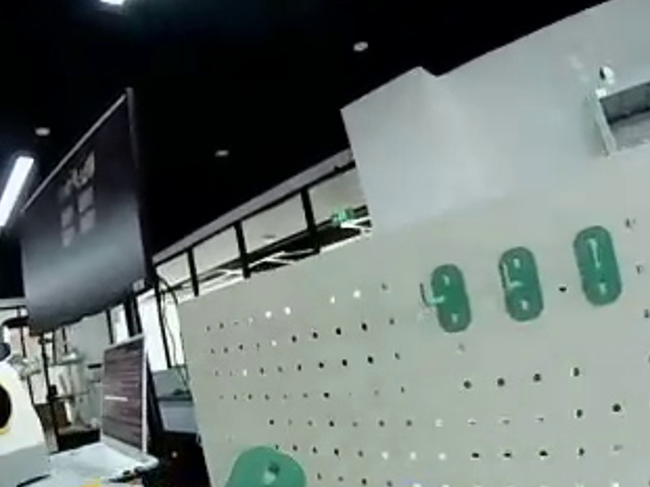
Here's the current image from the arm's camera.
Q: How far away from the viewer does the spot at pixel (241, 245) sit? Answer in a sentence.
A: The estimated depth of the spot at pixel (241, 245) from the camera is 15.6 feet.
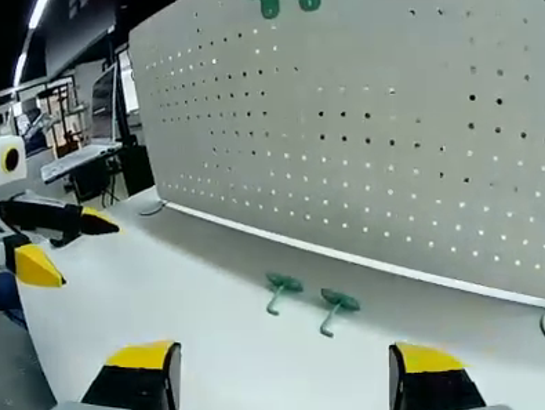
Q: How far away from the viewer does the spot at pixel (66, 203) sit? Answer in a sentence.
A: The estimated depth of the spot at pixel (66, 203) from the camera is 0.9 feet.
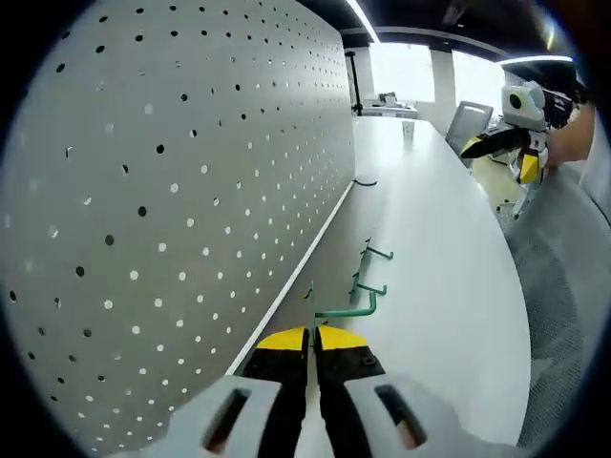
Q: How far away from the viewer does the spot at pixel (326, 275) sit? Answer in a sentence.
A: The estimated depth of the spot at pixel (326, 275) from the camera is 0.9 feet.
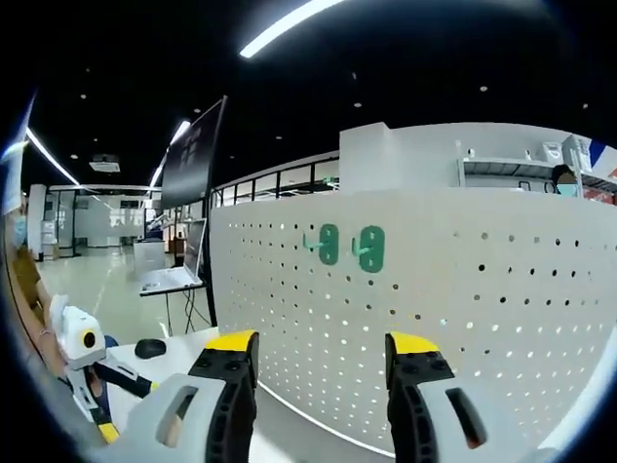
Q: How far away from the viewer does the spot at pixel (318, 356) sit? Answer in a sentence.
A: The estimated depth of the spot at pixel (318, 356) from the camera is 0.8 feet.
